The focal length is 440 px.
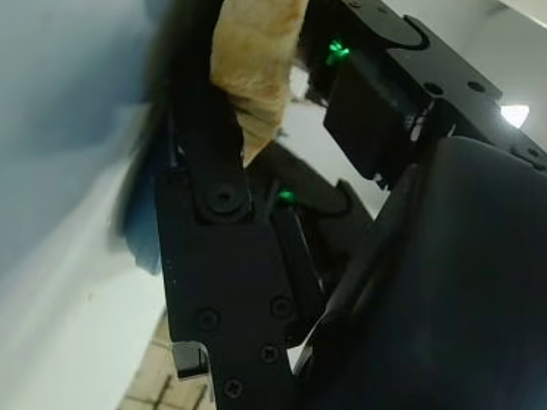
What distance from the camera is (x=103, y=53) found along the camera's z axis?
7.2 cm

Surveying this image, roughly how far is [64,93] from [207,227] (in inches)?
1.18

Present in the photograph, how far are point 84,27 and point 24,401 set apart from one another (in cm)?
10.2

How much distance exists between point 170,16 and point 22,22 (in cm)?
4.6

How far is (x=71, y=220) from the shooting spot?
0.300 ft

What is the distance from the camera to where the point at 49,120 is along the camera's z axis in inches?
2.56

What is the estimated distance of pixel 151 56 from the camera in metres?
0.093

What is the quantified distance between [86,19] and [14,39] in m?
0.014

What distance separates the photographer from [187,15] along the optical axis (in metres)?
0.099

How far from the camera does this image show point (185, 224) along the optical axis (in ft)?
0.264

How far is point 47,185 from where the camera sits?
7.5 cm

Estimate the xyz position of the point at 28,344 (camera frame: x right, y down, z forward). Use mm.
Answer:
(-54, 31, 100)

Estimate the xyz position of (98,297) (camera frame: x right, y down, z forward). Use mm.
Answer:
(-57, 30, 146)

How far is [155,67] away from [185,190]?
0.094 ft

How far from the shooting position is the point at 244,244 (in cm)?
7.9

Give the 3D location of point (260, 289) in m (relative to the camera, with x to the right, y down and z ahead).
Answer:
(-0.002, 0.015, 0.076)

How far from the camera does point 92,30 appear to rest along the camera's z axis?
0.214 feet

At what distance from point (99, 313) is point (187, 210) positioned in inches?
3.93
